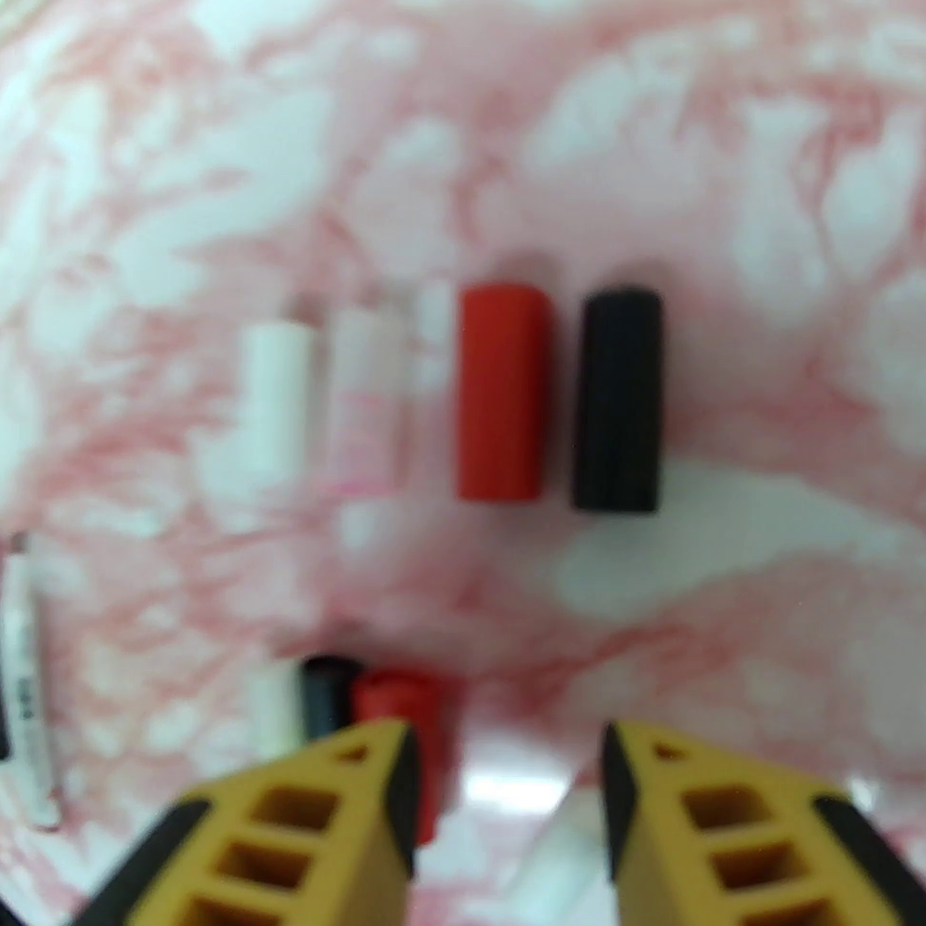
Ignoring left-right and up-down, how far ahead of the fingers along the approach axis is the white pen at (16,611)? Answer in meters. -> 0.059 m along the approach axis.
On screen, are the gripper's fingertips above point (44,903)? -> Yes.
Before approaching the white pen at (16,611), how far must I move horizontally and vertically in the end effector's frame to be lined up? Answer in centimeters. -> It's 17.4 cm to the left and 4.1 cm down in the gripper's frame.
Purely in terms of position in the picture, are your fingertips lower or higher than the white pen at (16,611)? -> In the picture, the fingertips appear lower than the white pen at (16,611).
